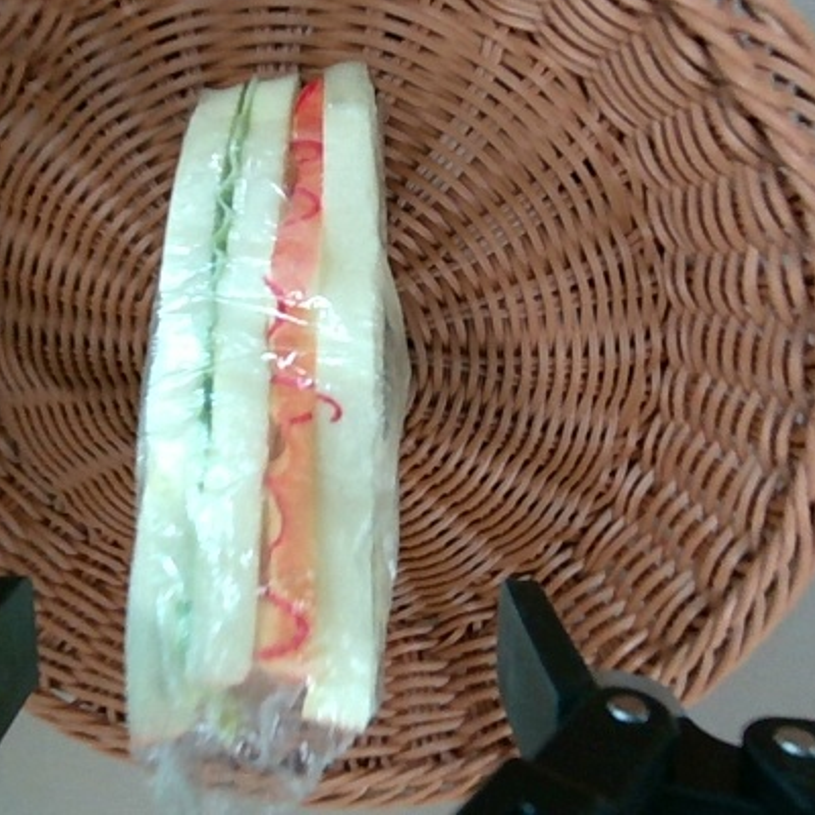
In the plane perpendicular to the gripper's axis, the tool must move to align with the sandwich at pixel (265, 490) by 0.1 cm left and 2.3 cm up.
